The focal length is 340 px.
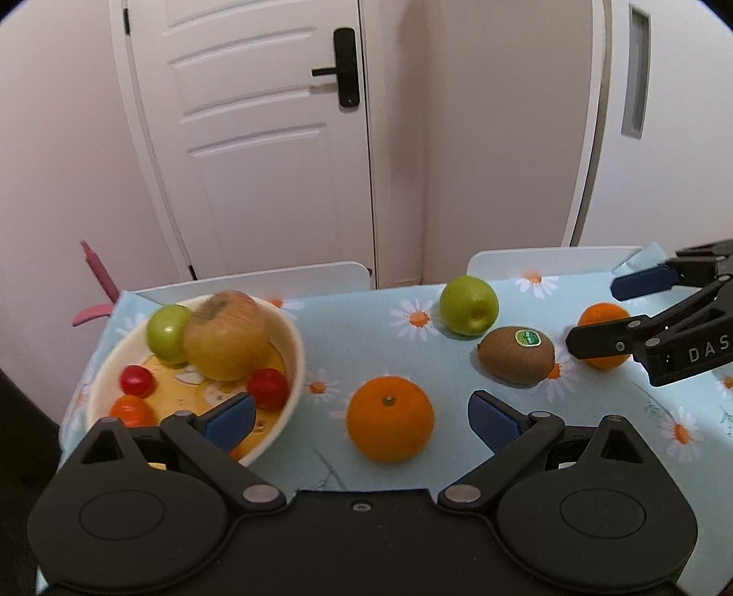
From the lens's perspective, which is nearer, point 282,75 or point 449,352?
point 449,352

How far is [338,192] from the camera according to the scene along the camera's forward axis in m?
1.152

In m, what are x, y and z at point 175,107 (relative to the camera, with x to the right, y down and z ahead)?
(-0.626, -0.701, 0.853)

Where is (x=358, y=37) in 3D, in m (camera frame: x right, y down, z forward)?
(-0.016, -0.854, 0.787)

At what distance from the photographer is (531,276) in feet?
1.168

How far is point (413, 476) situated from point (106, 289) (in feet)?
1.633

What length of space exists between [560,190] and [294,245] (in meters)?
1.034

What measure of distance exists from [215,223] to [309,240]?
0.372 metres

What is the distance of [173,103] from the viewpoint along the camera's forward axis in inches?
33.27

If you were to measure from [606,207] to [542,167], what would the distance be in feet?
0.379

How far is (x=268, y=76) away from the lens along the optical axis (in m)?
0.849

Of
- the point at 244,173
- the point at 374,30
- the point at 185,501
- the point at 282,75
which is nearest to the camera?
the point at 185,501

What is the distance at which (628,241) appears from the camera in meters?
0.423

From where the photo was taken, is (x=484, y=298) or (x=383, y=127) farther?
(x=383, y=127)

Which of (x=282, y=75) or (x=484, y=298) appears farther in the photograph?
(x=282, y=75)

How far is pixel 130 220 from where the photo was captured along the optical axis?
3.051 ft

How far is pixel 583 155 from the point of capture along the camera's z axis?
1.088 feet

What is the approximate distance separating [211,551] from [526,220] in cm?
59.7

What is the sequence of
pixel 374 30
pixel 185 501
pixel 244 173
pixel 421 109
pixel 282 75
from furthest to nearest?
pixel 244 173 → pixel 421 109 → pixel 282 75 → pixel 374 30 → pixel 185 501

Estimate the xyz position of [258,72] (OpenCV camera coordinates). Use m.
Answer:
(-0.329, -0.768, 0.833)

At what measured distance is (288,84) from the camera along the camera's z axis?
875mm

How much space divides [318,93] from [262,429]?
1037 mm

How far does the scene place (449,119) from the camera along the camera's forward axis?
78.1 cm
